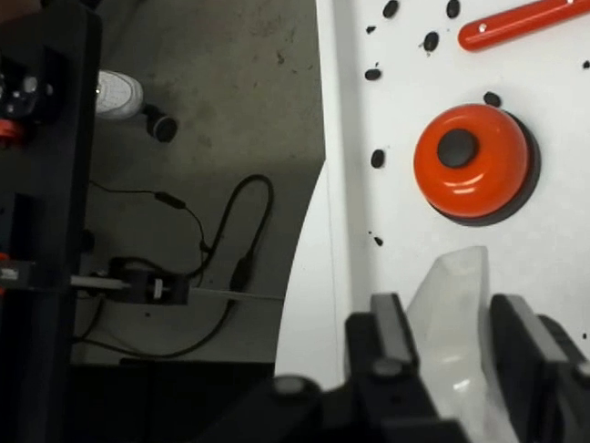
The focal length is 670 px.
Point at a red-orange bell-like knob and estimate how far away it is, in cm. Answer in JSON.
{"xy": [473, 163], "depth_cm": 36.8}
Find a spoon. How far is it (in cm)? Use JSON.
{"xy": [540, 18], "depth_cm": 38.7}
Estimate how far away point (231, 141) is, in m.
1.50
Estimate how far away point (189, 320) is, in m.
1.50
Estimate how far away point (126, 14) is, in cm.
172.1
